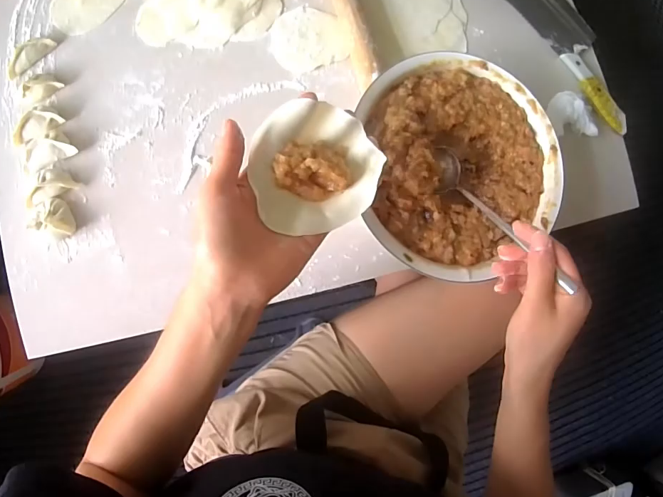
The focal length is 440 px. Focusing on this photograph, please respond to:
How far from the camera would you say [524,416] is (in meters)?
0.308

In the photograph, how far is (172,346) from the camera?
0.957 ft

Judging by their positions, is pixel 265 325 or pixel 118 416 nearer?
pixel 118 416

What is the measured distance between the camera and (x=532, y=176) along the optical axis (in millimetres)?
411

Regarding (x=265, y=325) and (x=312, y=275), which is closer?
(x=312, y=275)

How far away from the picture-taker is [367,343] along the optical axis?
464 millimetres

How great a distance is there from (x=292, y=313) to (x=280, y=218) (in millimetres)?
804

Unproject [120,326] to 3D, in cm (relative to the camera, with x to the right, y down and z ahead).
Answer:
(-22.5, 8.2, 42.5)

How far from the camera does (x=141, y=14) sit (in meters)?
0.427

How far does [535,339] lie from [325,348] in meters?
0.250

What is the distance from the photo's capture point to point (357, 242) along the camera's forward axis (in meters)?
0.451

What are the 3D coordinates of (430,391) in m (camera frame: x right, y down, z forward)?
(0.111, 0.157, 0.461)

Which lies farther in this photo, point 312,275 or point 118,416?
point 312,275

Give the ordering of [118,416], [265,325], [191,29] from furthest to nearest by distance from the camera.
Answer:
[265,325] → [191,29] → [118,416]

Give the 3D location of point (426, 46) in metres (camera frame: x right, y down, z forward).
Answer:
(0.109, -0.231, 0.457)

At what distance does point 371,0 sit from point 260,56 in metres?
0.149

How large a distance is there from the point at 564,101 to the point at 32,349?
2.257ft

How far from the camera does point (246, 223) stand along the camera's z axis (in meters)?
0.287

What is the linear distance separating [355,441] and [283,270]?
0.214 metres

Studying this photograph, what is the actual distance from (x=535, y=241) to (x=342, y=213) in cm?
14.8

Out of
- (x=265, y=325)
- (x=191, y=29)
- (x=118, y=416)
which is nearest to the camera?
(x=118, y=416)

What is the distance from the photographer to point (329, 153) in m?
0.316

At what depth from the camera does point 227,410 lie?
0.448 m
